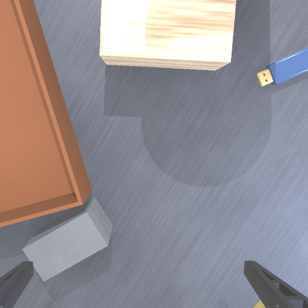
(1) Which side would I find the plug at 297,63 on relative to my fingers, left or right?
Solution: I'm going with right.
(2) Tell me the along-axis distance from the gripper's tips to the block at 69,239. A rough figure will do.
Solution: 2 centimeters along the approach axis.
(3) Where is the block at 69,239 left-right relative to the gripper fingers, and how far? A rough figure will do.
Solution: For the block at 69,239: 4 centimeters to the left.
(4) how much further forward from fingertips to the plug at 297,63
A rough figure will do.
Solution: The plug at 297,63: 4 centimeters.
